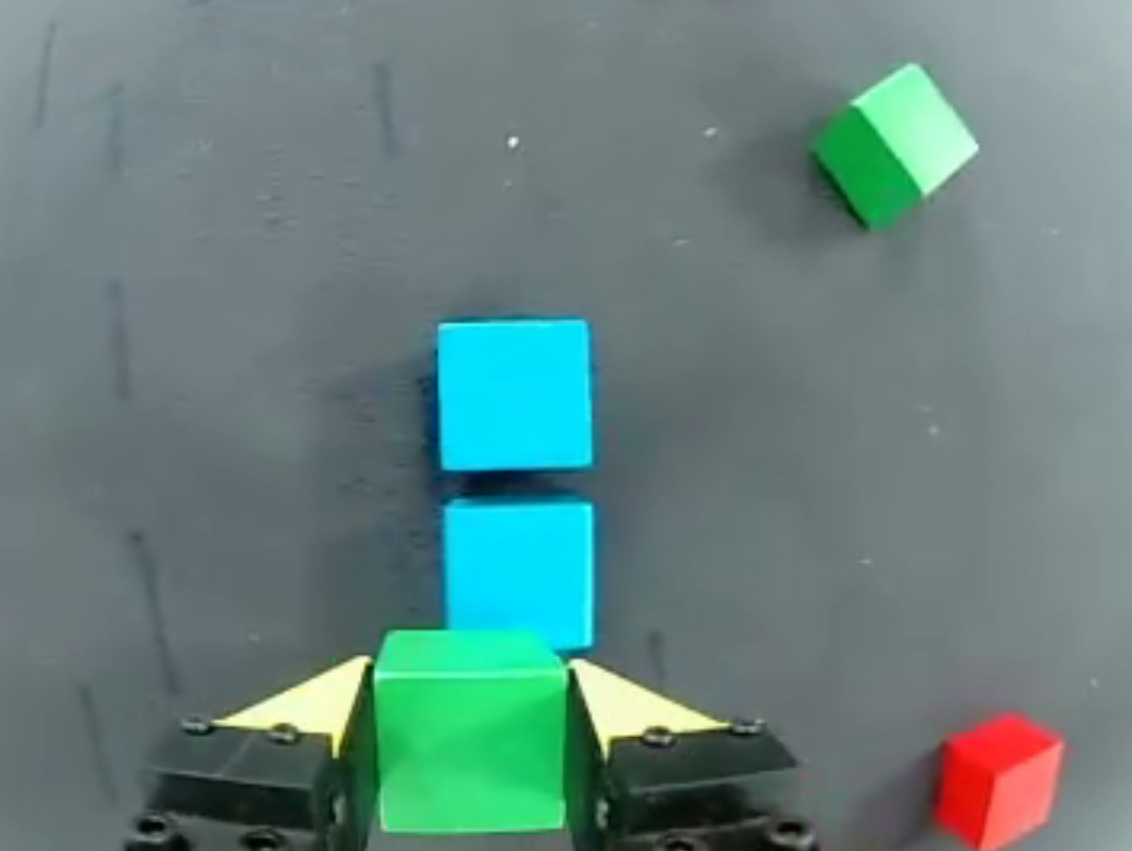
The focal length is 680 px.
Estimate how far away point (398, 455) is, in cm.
16.4
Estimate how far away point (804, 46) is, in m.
0.163
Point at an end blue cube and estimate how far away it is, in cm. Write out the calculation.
Location: (513, 375)
Opposite edges: (439, 396), (589, 396)
Size in pixels = 589 - 439 = 150 px
Real size ~ 3.0 cm
Distance = focal length * real size / size in pixels = 680 * 3.0 / 150 = 13.6 cm
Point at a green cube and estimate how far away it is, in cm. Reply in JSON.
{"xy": [896, 142], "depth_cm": 13.1}
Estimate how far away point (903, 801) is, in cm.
15.2
